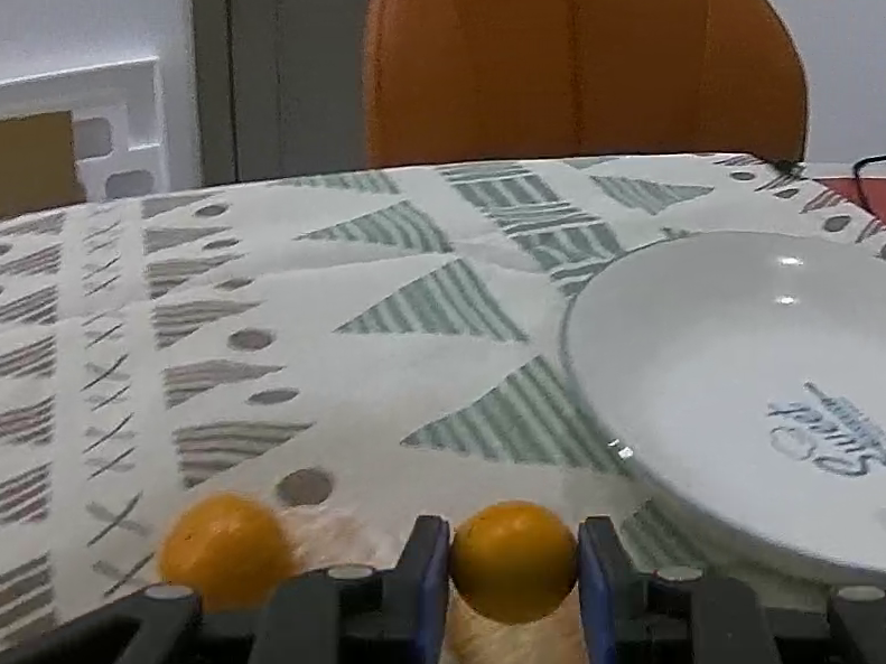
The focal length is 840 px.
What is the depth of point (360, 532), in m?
0.23
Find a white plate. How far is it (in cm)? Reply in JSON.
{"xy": [808, 392], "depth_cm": 32.5}
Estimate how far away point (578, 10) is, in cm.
77.3
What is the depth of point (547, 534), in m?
0.14
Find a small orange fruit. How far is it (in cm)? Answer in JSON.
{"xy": [515, 549], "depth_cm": 13.3}
